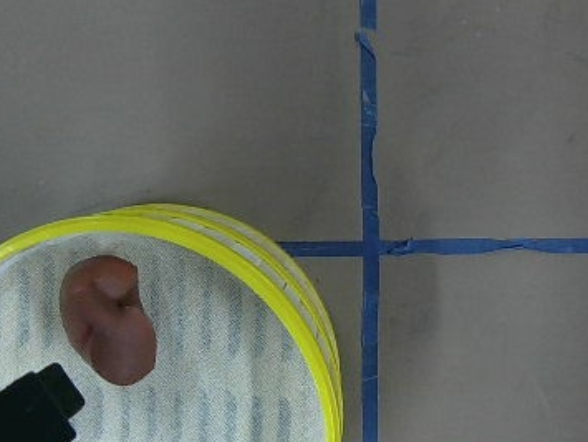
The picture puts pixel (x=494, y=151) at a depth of 18.6 in.
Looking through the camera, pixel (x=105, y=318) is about 15.0 in away.
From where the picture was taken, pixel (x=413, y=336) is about 19.0 in away.
